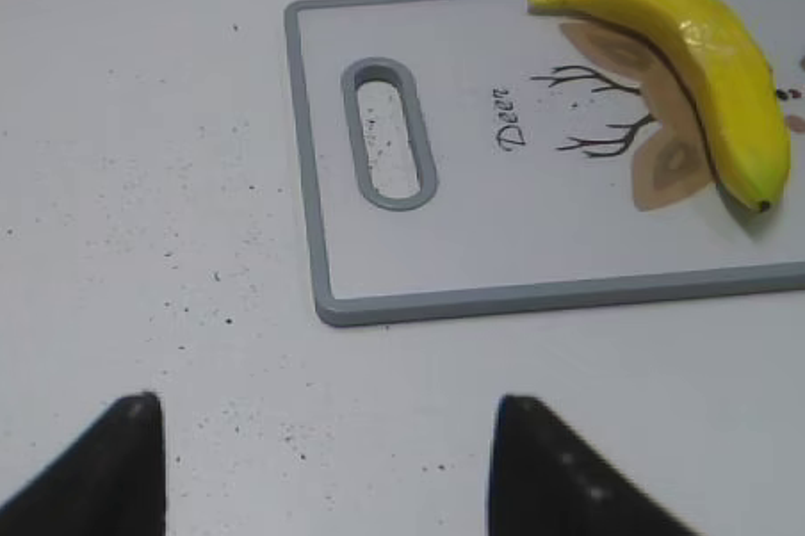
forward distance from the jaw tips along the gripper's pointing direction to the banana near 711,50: 34.7 cm
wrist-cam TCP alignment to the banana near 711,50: 19.6 cm to the right; 0.2 cm up
